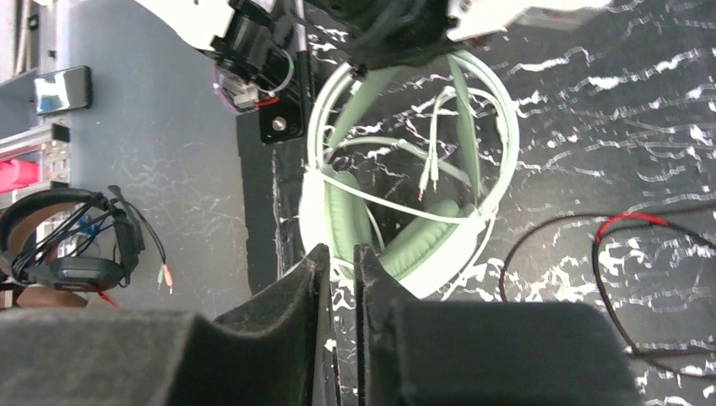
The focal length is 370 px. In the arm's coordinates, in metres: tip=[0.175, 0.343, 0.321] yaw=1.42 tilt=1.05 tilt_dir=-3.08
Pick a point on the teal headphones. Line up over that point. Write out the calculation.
Teal headphones: pixel (433, 249)
Going straight down, the gripper lands at: (412, 253)
Offset right in the image ~ 0.017 m
Offset up in the image ~ 0.003 m
Image right, in the arm's axes = (cos(yaw), sin(yaw)) = (cos(1.42), sin(1.42)) = (0.150, 0.989)
Image up, in the arm's axes = (-sin(yaw), cos(yaw)) = (-0.989, 0.150)
Move = offset right * image right + offset up * image up = 0.017 * (0.150, 0.989) + 0.003 * (-0.989, 0.150) = (0.000, 0.017) m
New position = tip + move = (0.175, 0.343) + (0.000, 0.017) = (0.175, 0.360) m
Length of the move = sqrt(0.000**2 + 0.017**2) = 0.017 m
Lined up before moving (within 0.02 m)? 0.017 < 0.02, so yes
